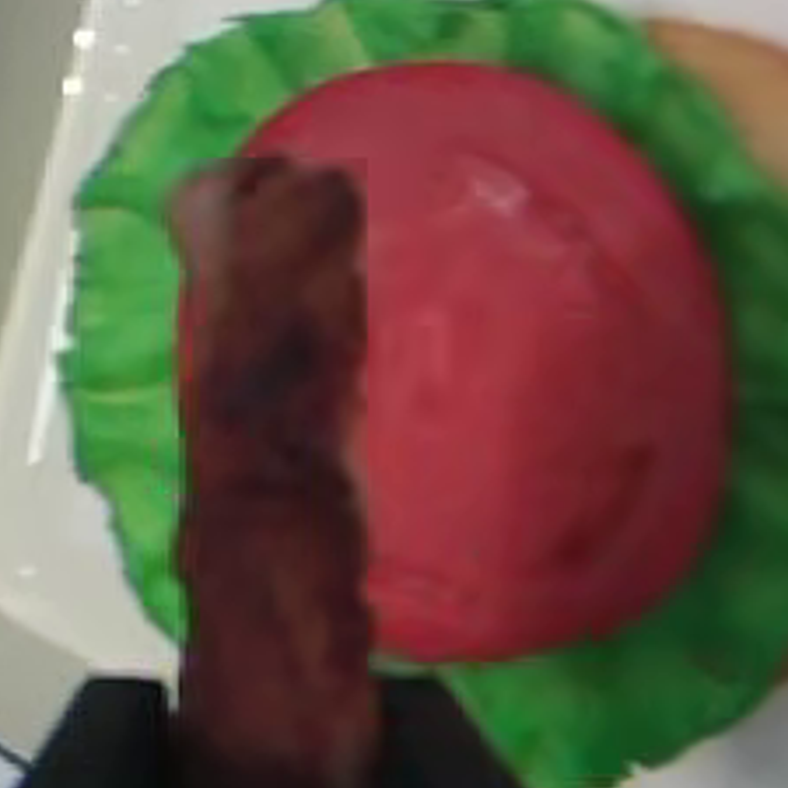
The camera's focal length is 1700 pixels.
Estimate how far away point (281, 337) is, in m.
0.116
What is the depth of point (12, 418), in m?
0.312
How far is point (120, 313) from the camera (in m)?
0.267
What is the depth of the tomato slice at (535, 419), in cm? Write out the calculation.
Physical size: about 7.9 cm
Endpoints: (439, 65), (595, 636)
Size in pixels = sqrt((595 - 439)^2 + (636 - 65)^2) = 592 px
Distance = focal length * physical size / size in pixels = 1700 * 7.9 / 592 = 22.7 cm
